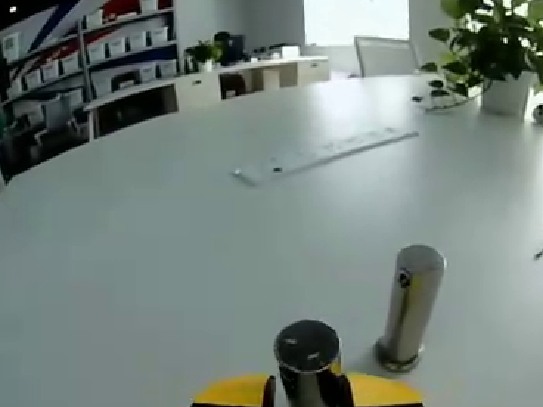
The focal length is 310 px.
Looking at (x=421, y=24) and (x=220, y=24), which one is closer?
(x=421, y=24)

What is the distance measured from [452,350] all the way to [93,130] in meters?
3.027

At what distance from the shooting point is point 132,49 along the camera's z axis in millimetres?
4214

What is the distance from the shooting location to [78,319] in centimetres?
18.4

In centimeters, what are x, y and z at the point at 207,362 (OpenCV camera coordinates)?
(-3.6, 8.4, 15.0)

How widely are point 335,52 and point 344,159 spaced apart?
12.175 feet

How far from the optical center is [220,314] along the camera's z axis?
18.0 cm

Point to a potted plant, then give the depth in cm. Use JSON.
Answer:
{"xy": [495, 40], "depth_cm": 52.2}

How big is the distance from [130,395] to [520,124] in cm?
81.2

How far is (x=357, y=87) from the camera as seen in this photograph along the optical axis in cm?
89.6

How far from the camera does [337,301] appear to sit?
178 mm

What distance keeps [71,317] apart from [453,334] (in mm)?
256

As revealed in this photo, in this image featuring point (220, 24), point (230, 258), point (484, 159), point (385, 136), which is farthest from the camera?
point (220, 24)

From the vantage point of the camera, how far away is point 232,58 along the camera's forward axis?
11.292 feet

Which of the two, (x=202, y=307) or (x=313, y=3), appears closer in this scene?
(x=202, y=307)

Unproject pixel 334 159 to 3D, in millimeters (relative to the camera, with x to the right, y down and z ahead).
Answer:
(76, -54, 376)

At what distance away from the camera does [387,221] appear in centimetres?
24.6

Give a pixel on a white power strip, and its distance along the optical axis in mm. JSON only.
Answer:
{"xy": [323, 155], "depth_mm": 390}

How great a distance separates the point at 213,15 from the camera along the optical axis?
458.5 centimetres
